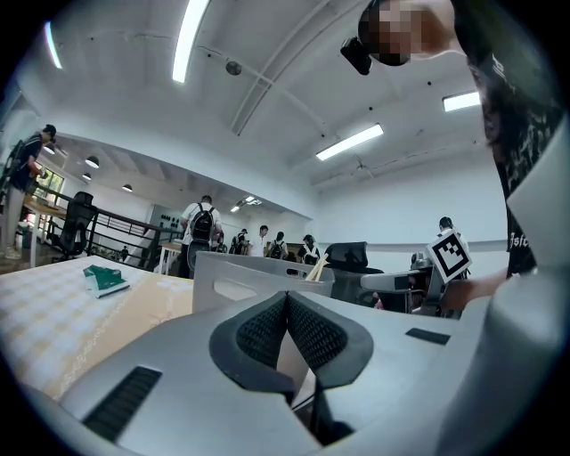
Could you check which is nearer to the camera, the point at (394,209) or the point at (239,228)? The point at (394,209).
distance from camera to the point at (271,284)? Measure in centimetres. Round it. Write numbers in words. Seventeen centimetres.
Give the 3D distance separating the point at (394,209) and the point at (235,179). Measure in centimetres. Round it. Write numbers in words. Three hundred seventy-seven centimetres.
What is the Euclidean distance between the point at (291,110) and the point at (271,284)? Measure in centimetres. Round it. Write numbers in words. Three hundred twenty-five centimetres.
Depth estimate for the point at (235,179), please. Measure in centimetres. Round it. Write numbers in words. Two hundred ninety-six centimetres.
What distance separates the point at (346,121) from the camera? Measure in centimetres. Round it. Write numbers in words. Two hundred eighteen centimetres.
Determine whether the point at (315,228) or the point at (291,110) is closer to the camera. The point at (291,110).
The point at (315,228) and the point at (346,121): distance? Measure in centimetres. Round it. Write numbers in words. Three hundred seven centimetres.
